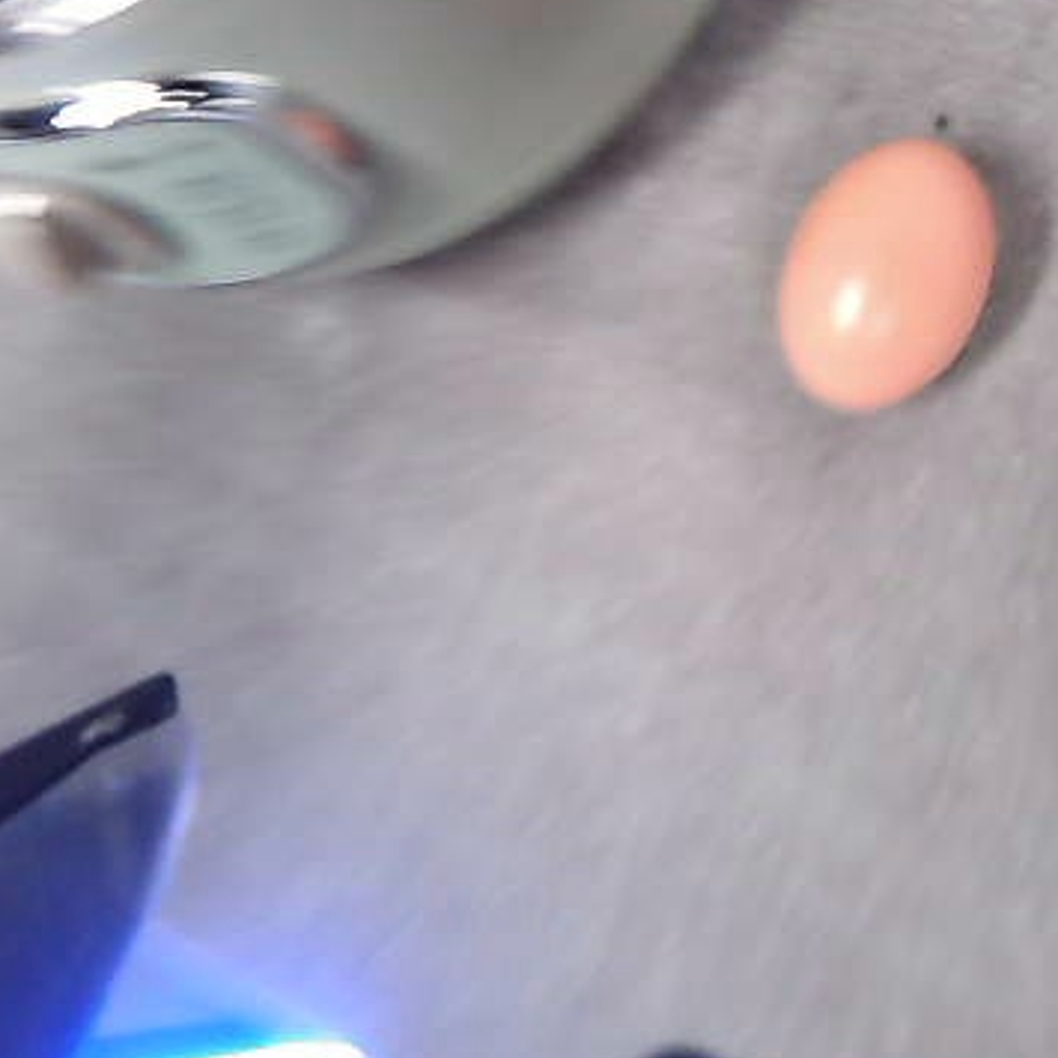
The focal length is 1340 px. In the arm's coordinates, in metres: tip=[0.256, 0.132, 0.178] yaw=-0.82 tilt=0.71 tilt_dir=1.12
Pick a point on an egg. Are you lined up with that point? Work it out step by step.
Egg: pixel (892, 245)
Going straight down, the gripper lands at: (877, 783)
Offset right in the image ~ 0.012 m
Offset up in the image ~ 0.107 m
Image right, in the arm's axes = (cos(yaw), sin(yaw)) = (cos(-0.82), sin(-0.82)) = (0.682, -0.731)
Image up, in the arm's axes = (-sin(yaw), cos(yaw)) = (0.731, 0.682)
Move = offset right * image right + offset up * image up = 0.012 * (0.682, -0.731) + 0.107 * (0.731, 0.682) = (0.086, 0.064) m
Goal = tip + move = (0.256, 0.132) + (0.086, 0.064) = (0.342, 0.196) m
Length of the move = sqrt(0.086**2 + 0.064**2) = 0.107 m
Lined up (within 0.02 m)? 0.107 >= 0.02, so no
